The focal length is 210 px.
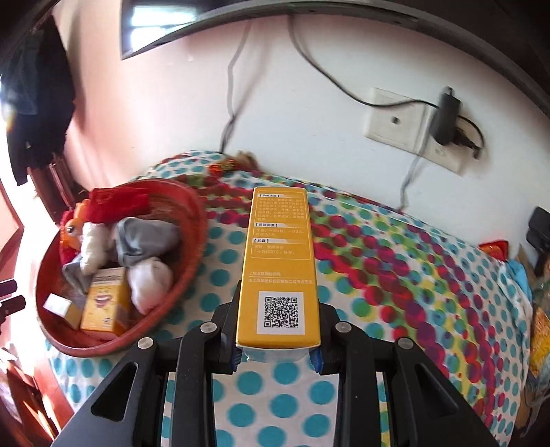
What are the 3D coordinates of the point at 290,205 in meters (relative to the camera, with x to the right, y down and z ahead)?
(0.008, -0.015, 0.108)

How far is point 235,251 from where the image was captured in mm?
271

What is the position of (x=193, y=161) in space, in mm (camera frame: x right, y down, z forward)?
(-169, -151, 404)

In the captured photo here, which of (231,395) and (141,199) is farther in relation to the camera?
(141,199)

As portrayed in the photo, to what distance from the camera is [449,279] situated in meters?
0.231

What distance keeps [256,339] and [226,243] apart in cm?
22.3

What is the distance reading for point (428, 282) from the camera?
0.232 meters

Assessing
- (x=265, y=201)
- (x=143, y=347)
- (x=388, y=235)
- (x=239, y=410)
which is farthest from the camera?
(x=388, y=235)

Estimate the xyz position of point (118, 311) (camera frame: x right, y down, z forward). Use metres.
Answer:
(-0.165, 0.082, 0.168)

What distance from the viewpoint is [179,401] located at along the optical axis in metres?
0.041

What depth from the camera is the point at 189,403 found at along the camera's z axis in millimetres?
41

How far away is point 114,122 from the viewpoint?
21.91 inches

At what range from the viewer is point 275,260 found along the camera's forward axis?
0.086 meters

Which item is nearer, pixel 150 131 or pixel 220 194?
pixel 220 194

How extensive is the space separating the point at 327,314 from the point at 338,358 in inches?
0.94

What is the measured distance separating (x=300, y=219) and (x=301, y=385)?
0.511 ft

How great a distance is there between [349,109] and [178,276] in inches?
13.44

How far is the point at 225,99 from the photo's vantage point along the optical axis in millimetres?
353

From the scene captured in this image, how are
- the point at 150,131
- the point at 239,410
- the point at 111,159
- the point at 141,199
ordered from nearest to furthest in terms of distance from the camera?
the point at 239,410
the point at 141,199
the point at 150,131
the point at 111,159

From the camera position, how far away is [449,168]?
237 millimetres

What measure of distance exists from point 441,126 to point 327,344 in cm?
28.0

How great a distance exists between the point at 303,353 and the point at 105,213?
285 millimetres

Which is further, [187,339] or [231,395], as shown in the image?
[231,395]
